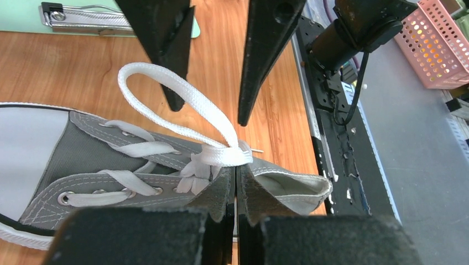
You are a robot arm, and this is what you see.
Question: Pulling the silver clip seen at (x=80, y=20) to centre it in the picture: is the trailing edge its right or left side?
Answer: left

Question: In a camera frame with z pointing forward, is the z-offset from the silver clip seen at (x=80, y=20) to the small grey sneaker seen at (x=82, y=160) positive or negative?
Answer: negative

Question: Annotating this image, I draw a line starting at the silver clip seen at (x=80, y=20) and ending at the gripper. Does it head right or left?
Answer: right

